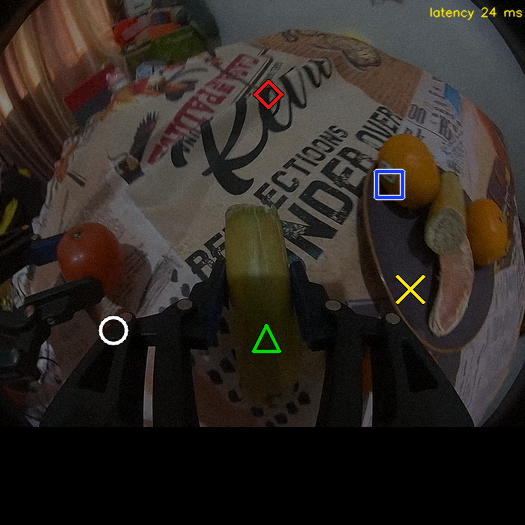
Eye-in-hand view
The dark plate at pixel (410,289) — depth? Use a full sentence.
From where the picture was taken, the dark plate at pixel (410,289) is about 0.110 m away.
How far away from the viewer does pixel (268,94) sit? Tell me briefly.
The range from the camera to pixel (268,94) is 0.199 m.
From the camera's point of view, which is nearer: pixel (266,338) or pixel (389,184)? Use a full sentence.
Checking pixel (266,338) against pixel (389,184), the one with less depth is pixel (266,338).
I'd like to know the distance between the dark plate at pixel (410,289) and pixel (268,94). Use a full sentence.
distance from the dark plate at pixel (410,289) to pixel (268,94) is roughly 0.233 m
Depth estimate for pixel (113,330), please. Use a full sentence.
From where the picture was taken, pixel (113,330) is about 0.054 m away.
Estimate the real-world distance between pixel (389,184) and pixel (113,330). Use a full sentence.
The direct distance between pixel (389,184) and pixel (113,330) works out to 0.185 m.
